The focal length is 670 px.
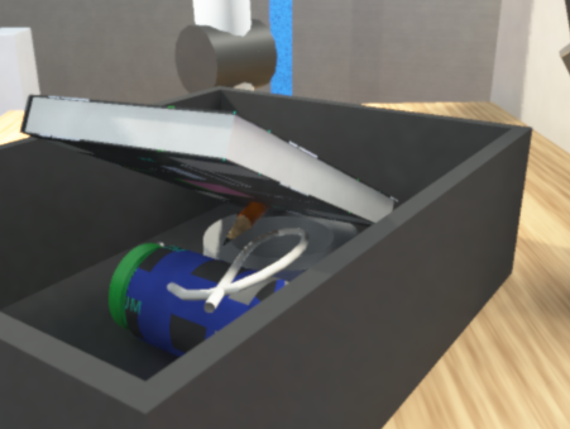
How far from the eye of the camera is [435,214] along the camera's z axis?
0.37 metres

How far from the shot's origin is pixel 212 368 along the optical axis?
0.22m

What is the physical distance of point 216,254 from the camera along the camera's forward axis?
463mm

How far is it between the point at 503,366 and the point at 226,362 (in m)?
0.26

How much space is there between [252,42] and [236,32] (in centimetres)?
2.3

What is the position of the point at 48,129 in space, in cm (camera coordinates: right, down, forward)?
(-13.2, -4.7, 37.2)

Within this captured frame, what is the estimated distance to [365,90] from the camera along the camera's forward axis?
9.220 feet

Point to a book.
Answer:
(206, 156)

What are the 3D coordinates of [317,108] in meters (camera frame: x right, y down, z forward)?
(0.029, -0.093, 0.592)

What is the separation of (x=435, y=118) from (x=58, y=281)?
32.4 cm

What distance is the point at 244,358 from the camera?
0.783ft

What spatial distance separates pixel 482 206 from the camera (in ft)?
1.45

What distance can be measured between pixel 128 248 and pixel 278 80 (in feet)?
4.55

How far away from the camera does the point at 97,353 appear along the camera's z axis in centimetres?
43.6

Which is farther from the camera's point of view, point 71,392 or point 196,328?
point 196,328

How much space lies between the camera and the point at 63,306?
19.40 inches
